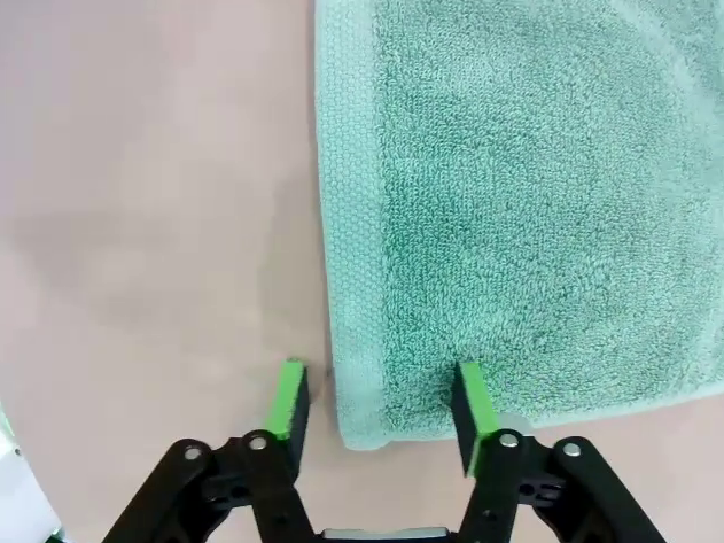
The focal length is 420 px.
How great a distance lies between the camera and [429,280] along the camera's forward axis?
14.4cm

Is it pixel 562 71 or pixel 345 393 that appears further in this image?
pixel 345 393

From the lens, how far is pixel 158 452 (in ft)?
0.550

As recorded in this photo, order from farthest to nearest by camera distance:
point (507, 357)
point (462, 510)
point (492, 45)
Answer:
1. point (462, 510)
2. point (507, 357)
3. point (492, 45)

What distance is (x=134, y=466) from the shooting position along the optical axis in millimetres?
171

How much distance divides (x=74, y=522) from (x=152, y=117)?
0.259 meters

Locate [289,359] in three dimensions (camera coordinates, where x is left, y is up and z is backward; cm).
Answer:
(2.7, -3.3, -15.2)

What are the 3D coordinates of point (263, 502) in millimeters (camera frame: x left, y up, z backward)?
(21, -49, -77)

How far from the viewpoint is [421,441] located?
16.4cm

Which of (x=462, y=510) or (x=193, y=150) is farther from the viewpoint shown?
(x=462, y=510)

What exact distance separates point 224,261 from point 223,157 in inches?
1.42

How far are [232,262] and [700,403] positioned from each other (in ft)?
0.797

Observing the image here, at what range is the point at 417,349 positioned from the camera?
150mm

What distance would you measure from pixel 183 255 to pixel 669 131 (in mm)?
194

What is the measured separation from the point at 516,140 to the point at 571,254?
0.047m

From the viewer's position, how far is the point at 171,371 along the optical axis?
154 millimetres

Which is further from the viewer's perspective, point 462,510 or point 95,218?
point 462,510

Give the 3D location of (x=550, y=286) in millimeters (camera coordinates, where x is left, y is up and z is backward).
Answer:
(-70, -5, -143)

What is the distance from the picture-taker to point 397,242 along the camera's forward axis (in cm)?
13.9

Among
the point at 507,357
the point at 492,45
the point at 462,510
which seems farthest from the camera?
the point at 462,510

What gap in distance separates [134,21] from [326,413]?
169mm

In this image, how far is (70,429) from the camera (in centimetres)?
16.6

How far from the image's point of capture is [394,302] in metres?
0.145
